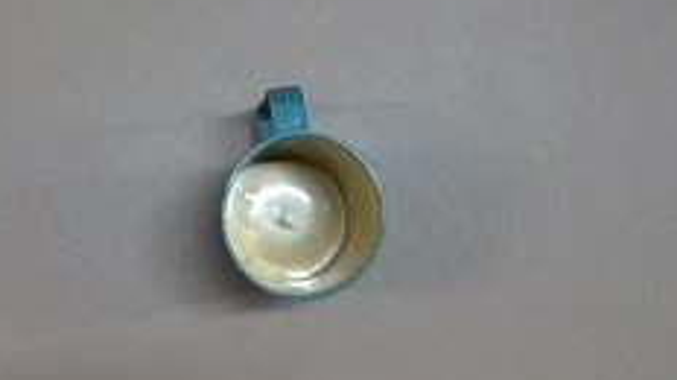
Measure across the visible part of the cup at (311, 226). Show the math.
Actual span ≈ 9.3 cm
Edges: (248, 156), (357, 277)
Span in pixels = sqrt((357 - 248)^2 + (277 - 156)^2) = 163 px
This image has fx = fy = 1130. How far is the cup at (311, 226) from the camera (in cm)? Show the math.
Depth = focal length * actual span / span in pixels = 1130 * 9.3 / 163 = 64.5 cm
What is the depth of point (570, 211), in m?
0.651
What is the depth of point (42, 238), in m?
0.642
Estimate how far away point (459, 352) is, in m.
0.646
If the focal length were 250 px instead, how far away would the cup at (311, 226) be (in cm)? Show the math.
Depth = focal length * actual span / span in pixels = 250 * 9.3 / 163 = 14.3 cm
